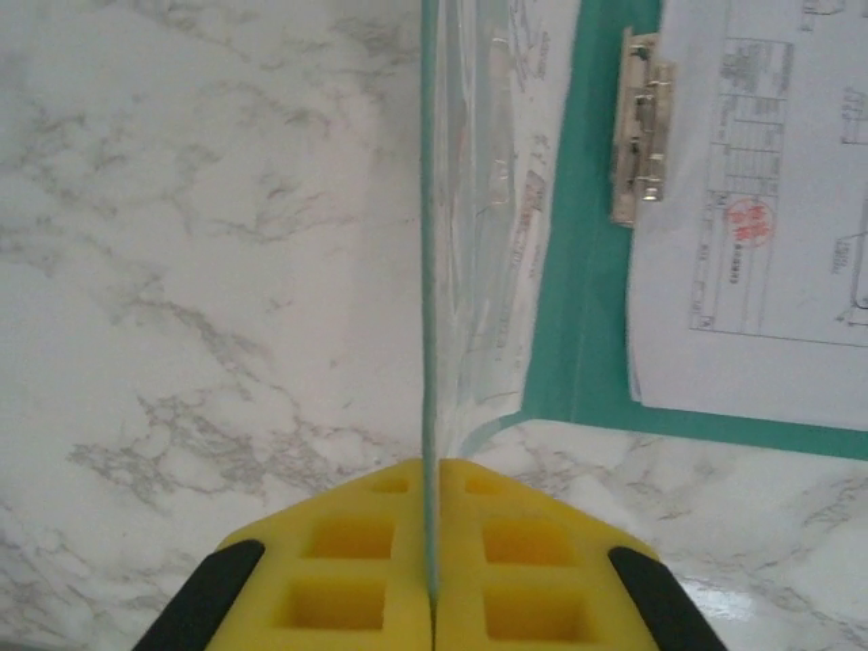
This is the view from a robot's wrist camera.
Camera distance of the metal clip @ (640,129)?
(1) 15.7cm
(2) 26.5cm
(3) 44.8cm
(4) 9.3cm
(2)
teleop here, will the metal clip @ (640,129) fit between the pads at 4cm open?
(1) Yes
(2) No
(1)
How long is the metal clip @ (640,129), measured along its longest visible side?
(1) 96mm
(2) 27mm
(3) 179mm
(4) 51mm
(1)
